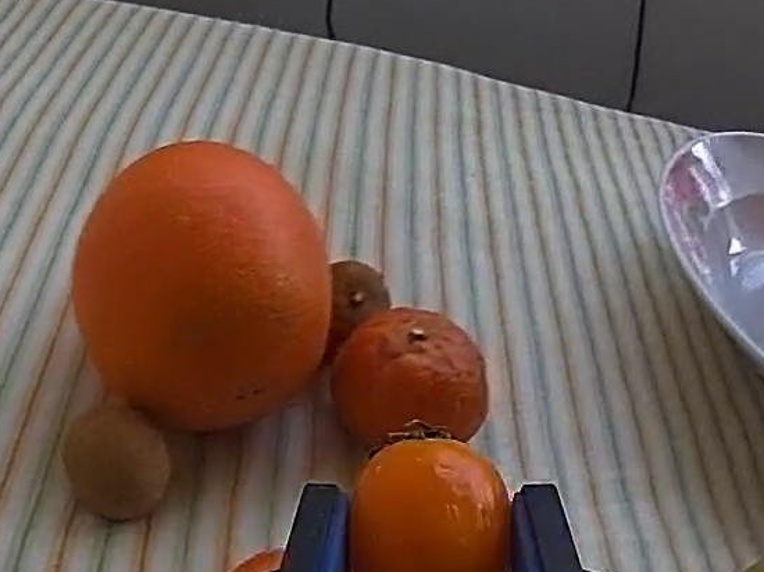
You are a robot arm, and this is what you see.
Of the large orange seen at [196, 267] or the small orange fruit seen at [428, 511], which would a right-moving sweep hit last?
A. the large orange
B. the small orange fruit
B.
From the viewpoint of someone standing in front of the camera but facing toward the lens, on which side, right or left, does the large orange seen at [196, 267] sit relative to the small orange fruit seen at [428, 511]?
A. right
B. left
A.
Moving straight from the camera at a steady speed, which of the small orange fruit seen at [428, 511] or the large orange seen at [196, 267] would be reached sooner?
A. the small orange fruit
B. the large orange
A.
